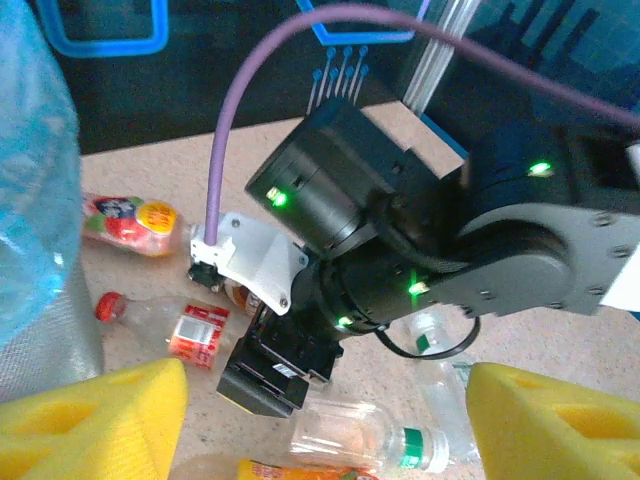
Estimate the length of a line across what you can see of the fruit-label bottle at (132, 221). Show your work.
Real span ≈ 5.8 cm
Edge pixels: (127, 248), (137, 197)
Span in pixels = √((137 - 127)² + (248 - 197)²) = 52 px
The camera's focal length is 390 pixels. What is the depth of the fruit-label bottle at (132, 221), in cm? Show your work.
Depth = focal length × real span / span in pixels = 390 × 5.8 / 52 = 43.5 cm
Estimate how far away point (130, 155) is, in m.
0.570
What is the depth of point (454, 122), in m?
0.831
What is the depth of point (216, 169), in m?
0.202
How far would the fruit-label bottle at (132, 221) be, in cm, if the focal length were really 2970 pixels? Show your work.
Depth = focal length × real span / span in pixels = 2970 × 5.8 / 52 = 331.3 cm
